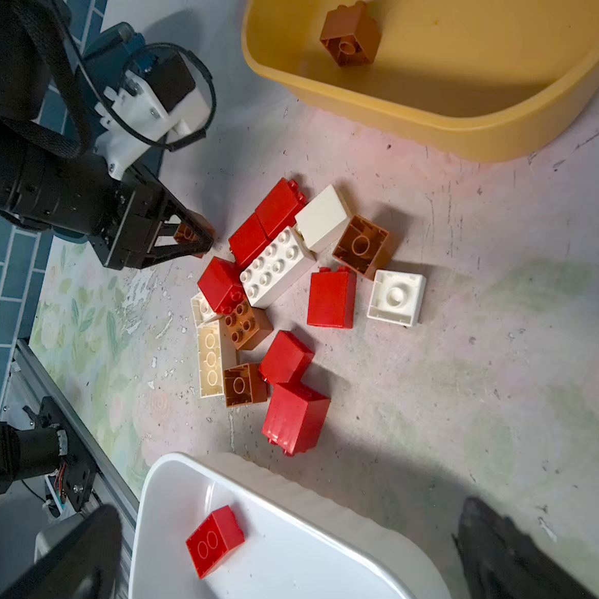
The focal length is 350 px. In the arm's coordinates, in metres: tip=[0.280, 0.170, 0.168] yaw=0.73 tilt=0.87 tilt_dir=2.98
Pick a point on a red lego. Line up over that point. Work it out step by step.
Red lego: pixel (332, 286)
Spot straight below the gripper: (429, 439)
Error right in the picture ≈ -0.058 m
Error up in the picture ≈ 0.099 m
Picture right, in the arm's axes = (cos(yaw), sin(yaw)) = (cos(0.73), sin(0.73)) = (0.745, 0.667)
Picture up, in the arm's axes = (-sin(yaw), cos(yaw)) = (-0.667, 0.745)
Move = error right × picture right + error up × picture up = -0.058 × (0.745, 0.667) + 0.099 × (-0.667, 0.745) = (-0.109, 0.035) m
Target = tip + move = (0.280, 0.170) + (-0.109, 0.035) = (0.171, 0.205) m
Length of the move = √((-0.109)² + 0.035²) = 0.114 m
Lined up to begin with (within 0.02 m)? 0.114 ≥ 0.02, so no
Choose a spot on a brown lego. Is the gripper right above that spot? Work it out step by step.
Brown lego: pixel (352, 35)
Spot straight below the gripper: (429, 439)
Error right in the picture ≈ -0.024 m
Error up in the picture ≈ 0.261 m
Picture right, in the arm's axes = (cos(yaw), sin(yaw)) = (cos(0.73), sin(0.73)) = (0.745, 0.667)
Picture up, in the arm's axes = (-sin(yaw), cos(yaw)) = (-0.667, 0.745)
Move = error right × picture right + error up × picture up = -0.024 × (0.745, 0.667) + 0.261 × (-0.667, 0.745) = (-0.192, 0.178) m
Target = tip + move = (0.280, 0.170) + (-0.192, 0.178) = (0.088, 0.348) m
Length of the move = √((-0.192)² + 0.178²) = 0.262 m
Lined up (within 0.02 m)? 0.262 ≥ 0.02, so no
